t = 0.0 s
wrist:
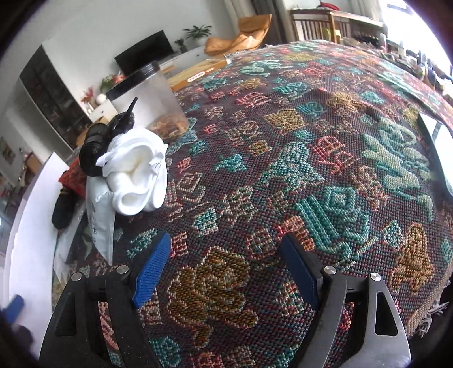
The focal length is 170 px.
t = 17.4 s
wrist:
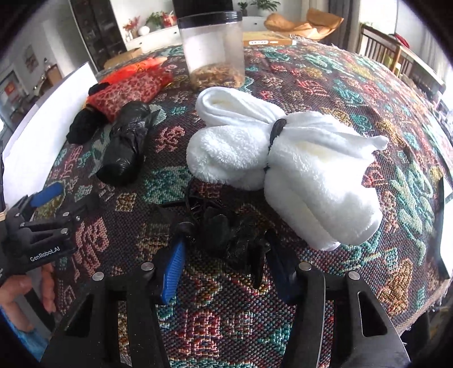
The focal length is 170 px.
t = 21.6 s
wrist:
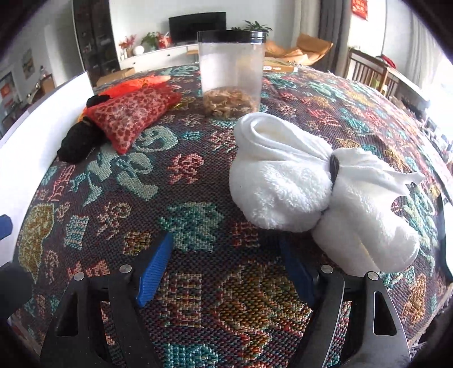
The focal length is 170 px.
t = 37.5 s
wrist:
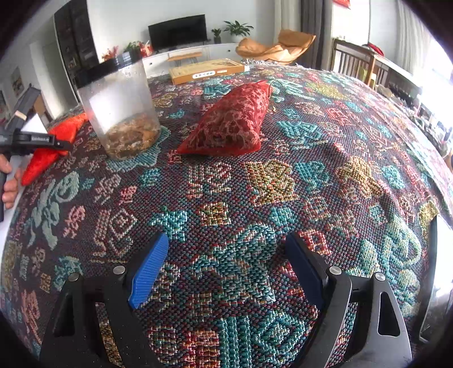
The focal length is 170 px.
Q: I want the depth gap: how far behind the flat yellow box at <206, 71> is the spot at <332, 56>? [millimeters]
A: 1088 millimeters
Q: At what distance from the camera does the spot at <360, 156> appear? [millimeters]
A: 165 millimeters
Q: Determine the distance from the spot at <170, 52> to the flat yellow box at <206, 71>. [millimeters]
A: 2457 millimeters
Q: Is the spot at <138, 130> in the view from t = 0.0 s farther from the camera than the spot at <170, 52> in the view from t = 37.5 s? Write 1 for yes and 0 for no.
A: 0
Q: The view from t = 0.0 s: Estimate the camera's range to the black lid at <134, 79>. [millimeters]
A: 160 millimeters
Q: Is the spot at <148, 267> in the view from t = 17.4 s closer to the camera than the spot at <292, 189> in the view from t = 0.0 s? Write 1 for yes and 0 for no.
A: 1
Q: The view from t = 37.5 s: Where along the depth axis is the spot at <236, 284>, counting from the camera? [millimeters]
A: 100 millimeters
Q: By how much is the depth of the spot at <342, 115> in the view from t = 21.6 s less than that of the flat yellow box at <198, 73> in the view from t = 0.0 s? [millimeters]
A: 158 millimeters
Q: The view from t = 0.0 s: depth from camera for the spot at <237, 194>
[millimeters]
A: 157 millimeters
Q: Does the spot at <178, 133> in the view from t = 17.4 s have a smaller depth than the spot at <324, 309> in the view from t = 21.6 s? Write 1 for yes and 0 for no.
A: 0
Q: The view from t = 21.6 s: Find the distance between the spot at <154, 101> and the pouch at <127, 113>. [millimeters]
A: 43 millimeters
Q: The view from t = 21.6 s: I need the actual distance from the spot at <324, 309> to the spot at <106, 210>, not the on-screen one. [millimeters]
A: 175 millimeters
